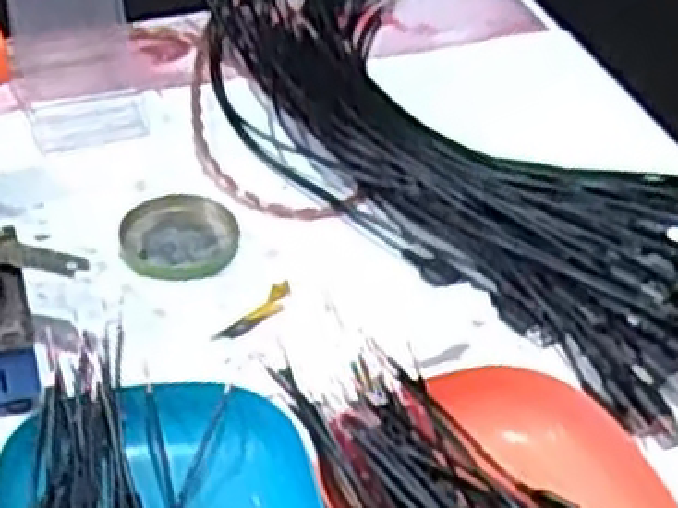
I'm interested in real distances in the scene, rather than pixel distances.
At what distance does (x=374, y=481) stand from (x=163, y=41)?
424 millimetres

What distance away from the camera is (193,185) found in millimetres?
727

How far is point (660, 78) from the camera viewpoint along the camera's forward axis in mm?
1074

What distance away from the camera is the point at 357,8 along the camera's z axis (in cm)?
90.1

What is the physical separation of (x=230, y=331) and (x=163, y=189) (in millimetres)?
124

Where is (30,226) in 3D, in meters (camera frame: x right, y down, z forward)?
(-0.177, -0.016, 0.695)

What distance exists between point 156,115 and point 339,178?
132 millimetres

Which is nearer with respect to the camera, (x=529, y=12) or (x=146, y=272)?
(x=146, y=272)

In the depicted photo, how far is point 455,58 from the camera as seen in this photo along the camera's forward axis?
2.857 ft

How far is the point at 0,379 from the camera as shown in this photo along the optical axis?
0.57m

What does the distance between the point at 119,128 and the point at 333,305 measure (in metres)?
0.21

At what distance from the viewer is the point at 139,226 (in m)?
0.70

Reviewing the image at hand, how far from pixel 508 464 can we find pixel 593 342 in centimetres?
9.9

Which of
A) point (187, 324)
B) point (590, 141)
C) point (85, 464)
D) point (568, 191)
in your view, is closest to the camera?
point (85, 464)

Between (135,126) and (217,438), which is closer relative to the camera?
(217,438)

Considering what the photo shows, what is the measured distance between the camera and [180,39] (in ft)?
2.79

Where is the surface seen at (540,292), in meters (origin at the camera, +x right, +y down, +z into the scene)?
(0.103, 0.021, 0.658)

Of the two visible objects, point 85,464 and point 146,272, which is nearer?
point 85,464

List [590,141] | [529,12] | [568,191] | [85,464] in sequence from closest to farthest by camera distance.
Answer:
[85,464]
[568,191]
[590,141]
[529,12]

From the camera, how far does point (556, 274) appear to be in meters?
0.66

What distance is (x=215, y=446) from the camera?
56.2cm

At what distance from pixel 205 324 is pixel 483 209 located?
6.70 inches

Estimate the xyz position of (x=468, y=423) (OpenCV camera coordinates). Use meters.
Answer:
(0.059, 0.079, 0.579)
